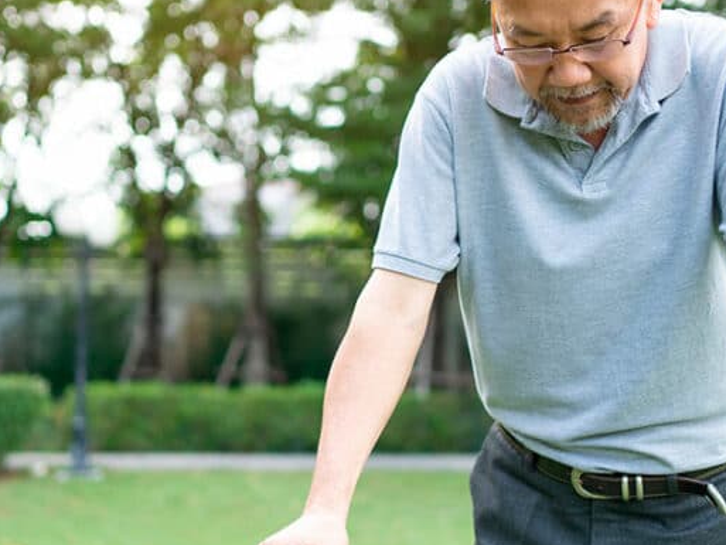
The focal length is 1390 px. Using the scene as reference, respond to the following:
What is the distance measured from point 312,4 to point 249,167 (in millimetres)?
2663

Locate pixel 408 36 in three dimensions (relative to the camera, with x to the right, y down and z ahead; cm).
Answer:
(48, -249, 1462)

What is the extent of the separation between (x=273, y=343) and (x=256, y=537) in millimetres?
9203

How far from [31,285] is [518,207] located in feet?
59.4

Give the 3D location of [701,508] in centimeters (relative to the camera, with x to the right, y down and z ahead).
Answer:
(44, 31, 185)

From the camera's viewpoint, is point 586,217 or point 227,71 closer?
point 586,217

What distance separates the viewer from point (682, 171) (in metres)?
1.80

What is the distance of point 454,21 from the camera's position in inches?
580

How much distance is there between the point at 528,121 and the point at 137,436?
13.7m

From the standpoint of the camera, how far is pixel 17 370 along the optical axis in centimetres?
1928

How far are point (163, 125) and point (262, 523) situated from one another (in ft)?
29.0

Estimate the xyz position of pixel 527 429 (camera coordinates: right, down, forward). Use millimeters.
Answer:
(221, 211, 1885)

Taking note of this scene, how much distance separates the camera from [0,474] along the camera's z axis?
13.3 meters

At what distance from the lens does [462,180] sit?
6.13 ft

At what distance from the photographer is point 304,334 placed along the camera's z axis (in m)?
18.3

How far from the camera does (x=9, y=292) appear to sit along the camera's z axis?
19321mm

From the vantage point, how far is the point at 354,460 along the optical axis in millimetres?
1756

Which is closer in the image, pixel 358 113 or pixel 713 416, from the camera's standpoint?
pixel 713 416

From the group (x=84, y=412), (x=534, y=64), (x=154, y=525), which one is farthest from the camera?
(x=84, y=412)

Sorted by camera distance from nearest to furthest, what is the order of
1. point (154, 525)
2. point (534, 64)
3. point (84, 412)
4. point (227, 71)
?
point (534, 64) < point (154, 525) < point (84, 412) < point (227, 71)

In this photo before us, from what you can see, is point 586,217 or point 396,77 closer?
point 586,217

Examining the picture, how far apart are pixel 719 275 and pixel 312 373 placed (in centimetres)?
1658

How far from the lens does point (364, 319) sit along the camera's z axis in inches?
71.8
